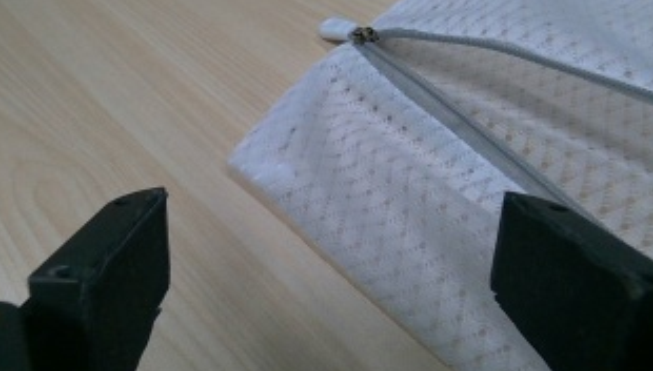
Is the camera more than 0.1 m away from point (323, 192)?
Yes
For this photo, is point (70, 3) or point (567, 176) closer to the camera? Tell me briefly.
I'd say point (567, 176).
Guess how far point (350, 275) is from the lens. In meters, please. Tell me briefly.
Approximately 0.133 m.
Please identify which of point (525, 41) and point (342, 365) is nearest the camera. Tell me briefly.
Pretty sure it's point (342, 365).
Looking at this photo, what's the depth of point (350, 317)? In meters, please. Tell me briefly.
Approximately 0.129 m.
